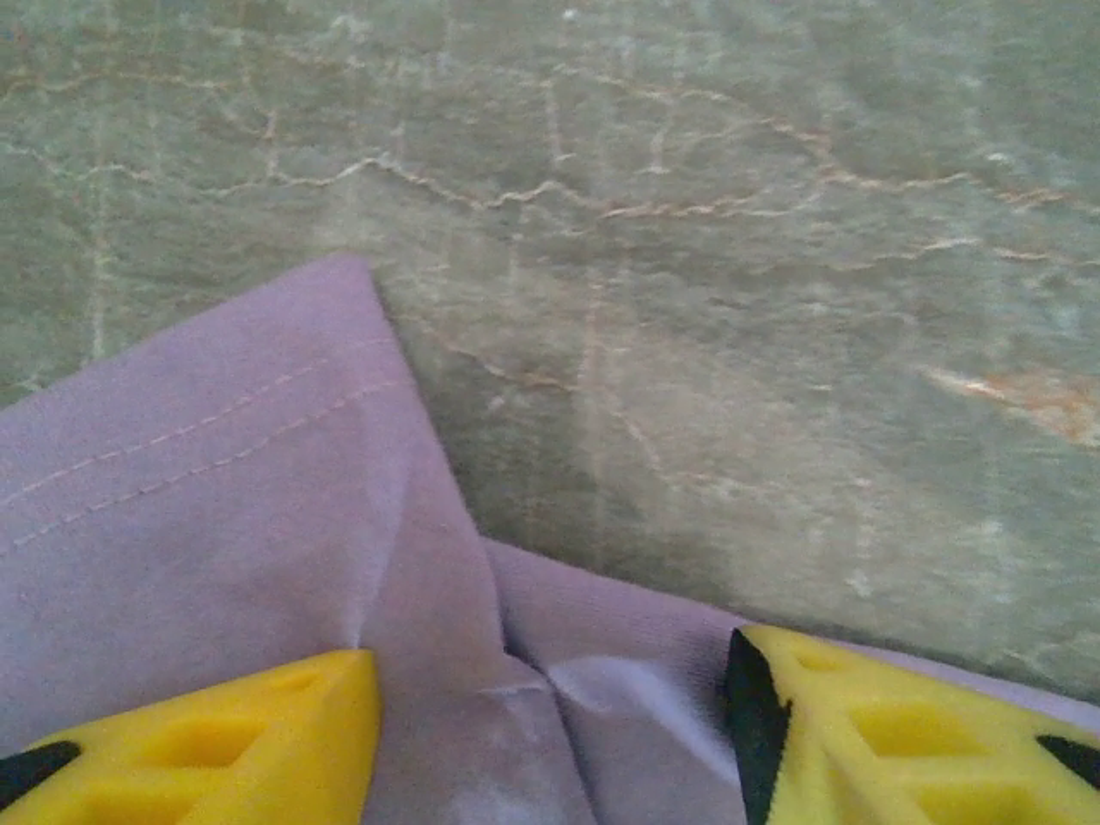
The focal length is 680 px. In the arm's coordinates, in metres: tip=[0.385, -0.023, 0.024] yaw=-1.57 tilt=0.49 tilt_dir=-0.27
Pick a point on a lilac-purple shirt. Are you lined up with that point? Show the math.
Lilac-purple shirt: at (207, 516)
Where the gripper would land: (541, 640)
Gap right in the picture ≈ -0.052 m
Gap up in the picture ≈ 0.019 m
Picture right, in the arm's axes = (cos(yaw), sin(yaw)) = (cos(-1.57), sin(-1.57)) = (0.001, -1.000)
Picture up, in the arm's axes = (-sin(yaw), cos(yaw)) = (1.000, 0.001)
Move = gap right · picture right + gap up · picture up = -0.052 · (0.001, -1.000) + 0.019 · (1.000, 0.001) = (0.019, 0.052) m
Target = tip + move = (0.385, -0.023) + (0.019, 0.052) = (0.404, 0.029) m
Distance to move = √(0.019² + 0.052²) = 0.055 m
Lined up (within 0.02 m)? 0.055 ≥ 0.02, so no
